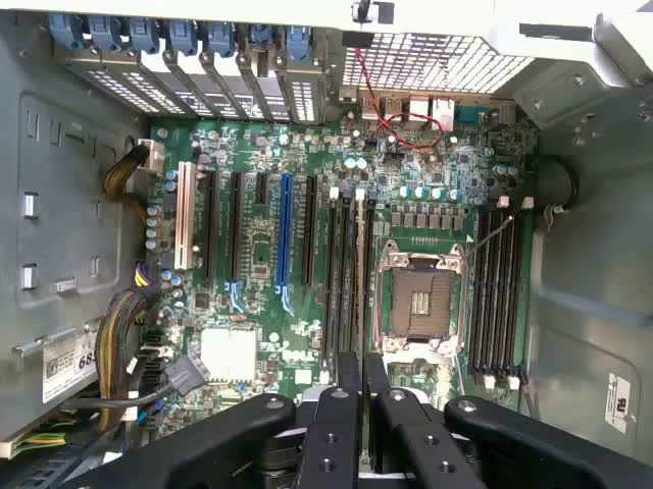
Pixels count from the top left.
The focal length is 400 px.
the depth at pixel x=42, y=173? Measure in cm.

21.8 centimetres

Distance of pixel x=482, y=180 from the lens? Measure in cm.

33.2 centimetres

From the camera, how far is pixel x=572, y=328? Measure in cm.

28.6 centimetres

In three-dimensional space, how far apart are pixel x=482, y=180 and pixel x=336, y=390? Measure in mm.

271 millimetres

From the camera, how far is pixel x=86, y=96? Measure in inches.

9.9 inches

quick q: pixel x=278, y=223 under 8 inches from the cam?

no

